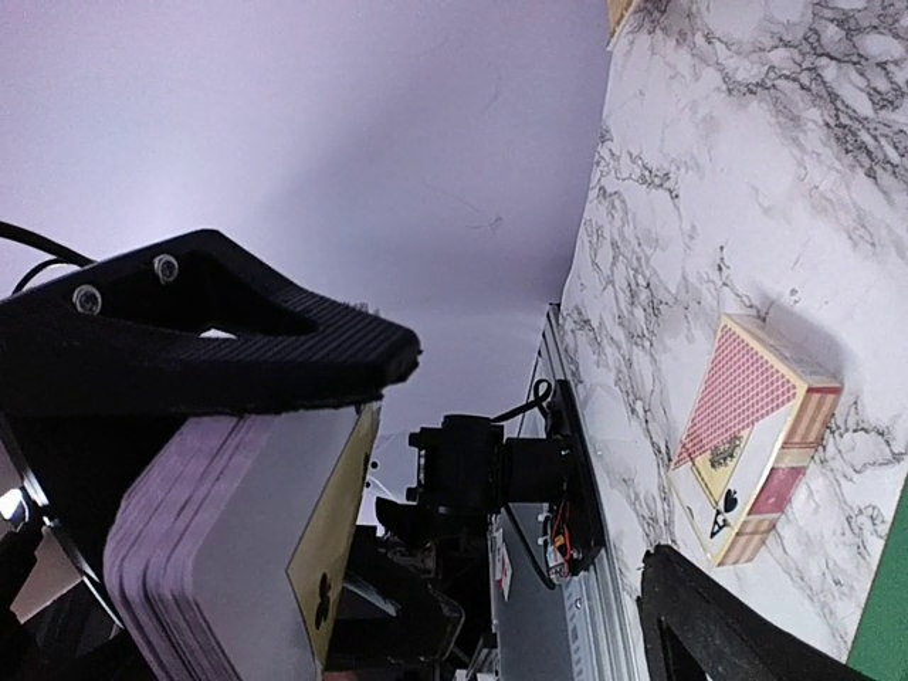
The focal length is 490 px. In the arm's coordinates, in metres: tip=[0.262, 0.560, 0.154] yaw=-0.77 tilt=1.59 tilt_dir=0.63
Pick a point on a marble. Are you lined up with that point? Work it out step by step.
Marble: pixel (748, 187)
Going straight down, the gripper lands at: (447, 584)
Error right in the image ~ 0.105 m
Error up in the image ~ 0.131 m
Image right, in the arm's axes = (cos(yaw), sin(yaw)) = (cos(-0.77), sin(-0.77)) = (0.718, -0.696)
Image up, in the arm's axes = (-sin(yaw), cos(yaw)) = (0.696, 0.718)
Move = error right * image right + error up * image up = 0.105 * (0.718, -0.696) + 0.131 * (0.696, 0.718) = (0.167, 0.021) m
Target = tip + move = (0.262, 0.560) + (0.167, 0.021) = (0.429, 0.581) m
Length of the move = sqrt(0.167**2 + 0.021**2) = 0.168 m
Lined up (within 0.02 m)? 0.168 >= 0.02, so no
